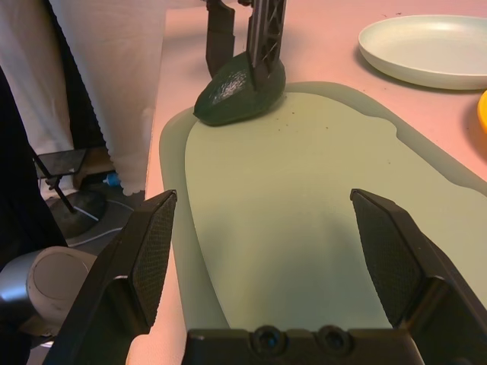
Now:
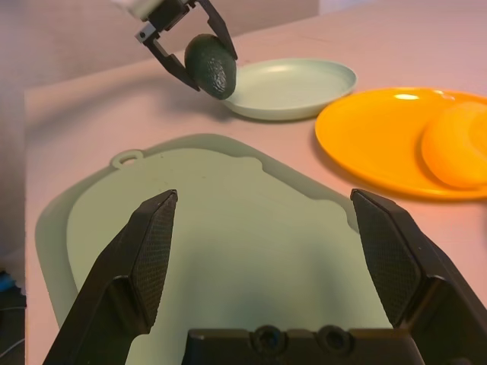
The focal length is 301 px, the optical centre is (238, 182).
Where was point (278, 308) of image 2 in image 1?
hidden
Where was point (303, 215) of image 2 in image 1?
[436, 196]
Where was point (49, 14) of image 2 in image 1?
out of view
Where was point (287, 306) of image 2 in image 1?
hidden
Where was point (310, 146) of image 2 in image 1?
[462, 123]
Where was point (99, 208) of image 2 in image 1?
[219, 131]
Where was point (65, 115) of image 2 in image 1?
[200, 38]
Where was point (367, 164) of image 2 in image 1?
out of view
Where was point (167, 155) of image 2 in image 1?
[292, 96]
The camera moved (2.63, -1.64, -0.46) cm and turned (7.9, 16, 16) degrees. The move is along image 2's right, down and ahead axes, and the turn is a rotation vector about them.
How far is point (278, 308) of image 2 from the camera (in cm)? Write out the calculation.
In image 1: hidden, so can't triangulate
Estimated depth ≈ 18.3 cm
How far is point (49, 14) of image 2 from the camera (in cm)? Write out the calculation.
In image 1: out of view, so can't triangulate
Estimated depth ≈ 71.2 cm
